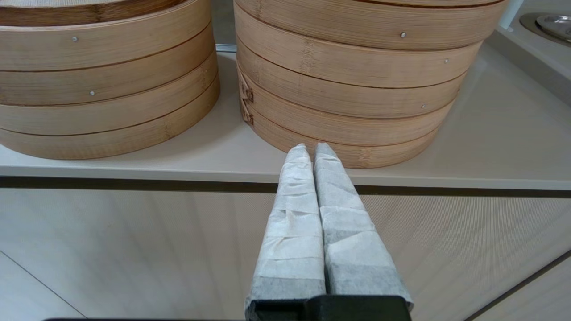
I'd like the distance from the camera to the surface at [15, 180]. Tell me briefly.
That's 312 mm.
